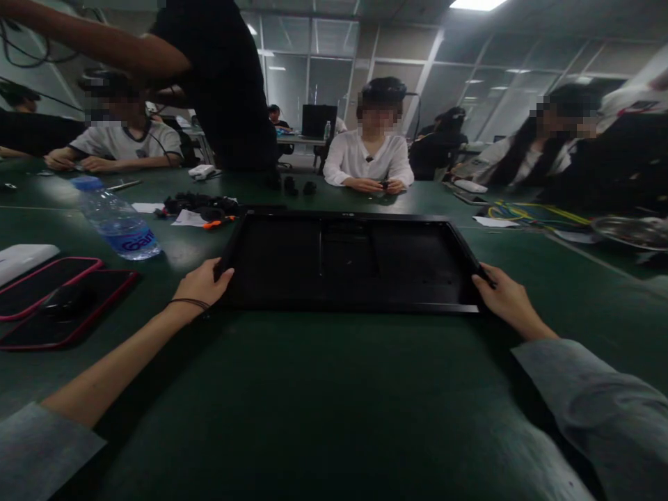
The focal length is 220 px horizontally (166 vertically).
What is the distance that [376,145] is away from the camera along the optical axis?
1.14 m

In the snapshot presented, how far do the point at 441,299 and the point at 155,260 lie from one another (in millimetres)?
561

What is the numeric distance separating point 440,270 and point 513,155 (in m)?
1.45

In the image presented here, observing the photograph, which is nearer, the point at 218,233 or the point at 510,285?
the point at 510,285

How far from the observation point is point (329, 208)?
79.7cm

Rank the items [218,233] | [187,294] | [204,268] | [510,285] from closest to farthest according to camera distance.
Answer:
[187,294], [204,268], [510,285], [218,233]

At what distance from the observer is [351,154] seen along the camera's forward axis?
1151 millimetres

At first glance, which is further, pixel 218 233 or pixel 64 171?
pixel 64 171

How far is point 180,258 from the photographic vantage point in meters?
0.44

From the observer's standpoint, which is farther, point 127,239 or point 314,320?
point 127,239

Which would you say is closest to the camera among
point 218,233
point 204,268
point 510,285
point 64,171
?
point 204,268

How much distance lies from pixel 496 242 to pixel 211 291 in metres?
0.77

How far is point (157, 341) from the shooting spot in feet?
0.74

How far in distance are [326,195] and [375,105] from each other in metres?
0.61

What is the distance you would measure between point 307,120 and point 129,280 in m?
3.45

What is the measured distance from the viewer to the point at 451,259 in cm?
46.6

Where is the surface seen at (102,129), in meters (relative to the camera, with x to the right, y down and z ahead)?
(-1.336, -0.924, 1.113)

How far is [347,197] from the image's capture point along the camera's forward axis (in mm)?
923

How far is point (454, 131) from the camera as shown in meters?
2.35

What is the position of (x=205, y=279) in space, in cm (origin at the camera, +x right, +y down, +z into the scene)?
(-19.2, 5.8, 30.4)

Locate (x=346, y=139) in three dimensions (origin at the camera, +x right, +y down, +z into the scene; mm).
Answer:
(55, -740, 1090)

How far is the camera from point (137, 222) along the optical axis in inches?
14.77

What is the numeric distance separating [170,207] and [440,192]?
1.10 m
